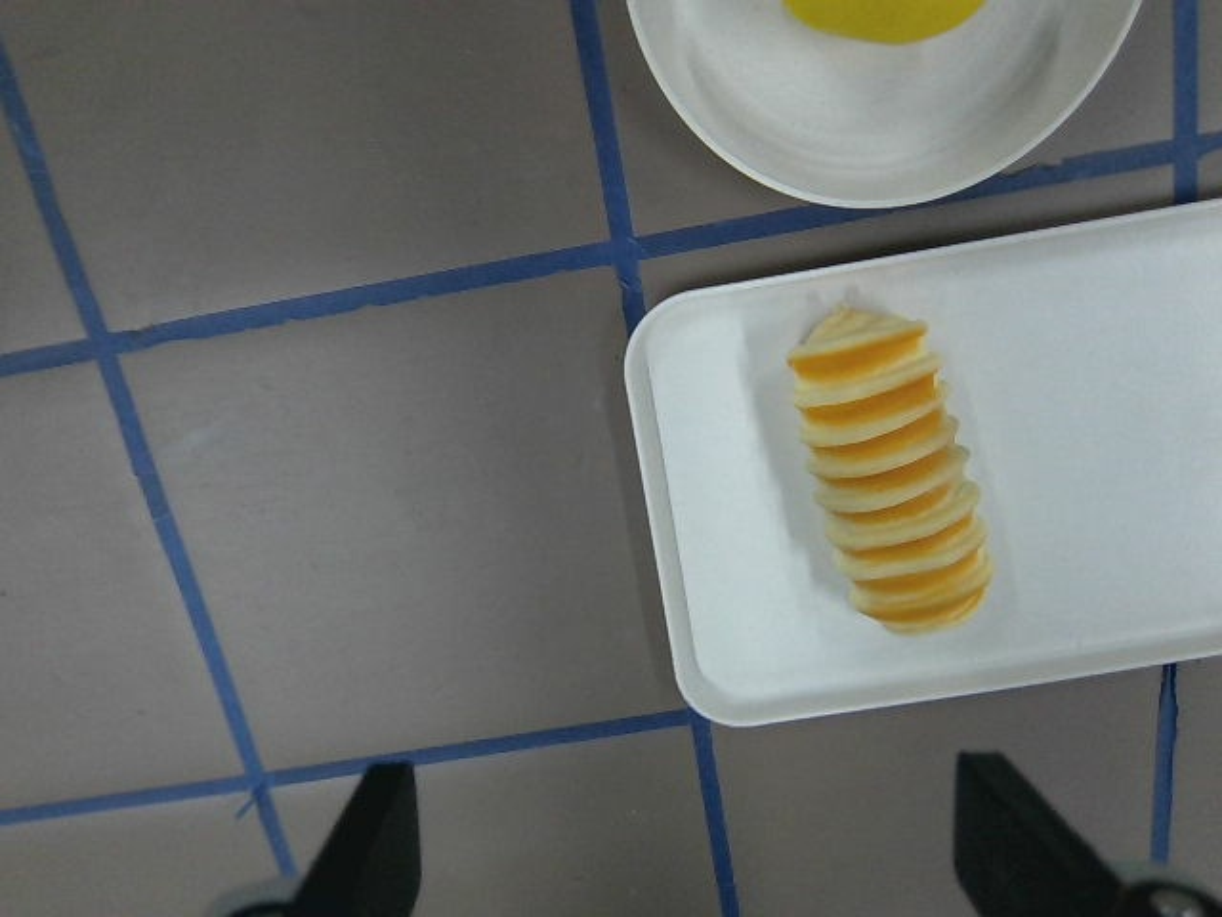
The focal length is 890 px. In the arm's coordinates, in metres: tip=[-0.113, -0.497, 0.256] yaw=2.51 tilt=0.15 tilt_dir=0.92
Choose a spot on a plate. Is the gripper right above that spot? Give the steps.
Plate: pixel (1075, 335)
Spot straight below the gripper: (642, 442)
Error right in the image: about 0.196 m
Error up in the image: about 0.044 m
Image right, in the arm's axes = (cos(yaw), sin(yaw)) = (cos(2.51), sin(2.51)) = (-0.807, 0.590)
Image up, in the arm's axes = (-sin(yaw), cos(yaw)) = (-0.590, -0.807)
Move = error right * image right + error up * image up = 0.196 * (-0.807, 0.590) + 0.044 * (-0.590, -0.807) = (-0.184, 0.080) m
Goal = tip + move = (-0.113, -0.497) + (-0.184, 0.080) = (-0.297, -0.417) m
Length of the move = sqrt((-0.184)^2 + 0.080^2) = 0.201 m
Lined up (within 0.02 m)? 0.201 >= 0.02, so no
